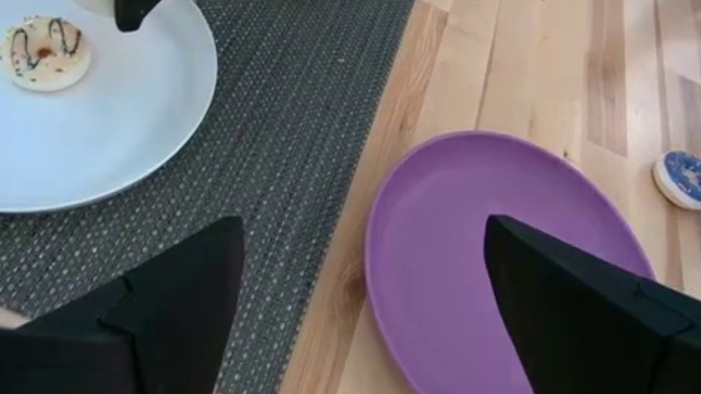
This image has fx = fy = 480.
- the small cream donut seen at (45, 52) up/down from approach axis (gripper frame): 0.7 inches up
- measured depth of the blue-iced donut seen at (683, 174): 14.8 inches
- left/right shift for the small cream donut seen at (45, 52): 6.7 inches left
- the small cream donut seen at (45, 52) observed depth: 10.8 inches
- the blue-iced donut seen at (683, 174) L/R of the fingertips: right
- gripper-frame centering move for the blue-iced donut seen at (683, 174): 10.7 inches right, 3.4 inches down
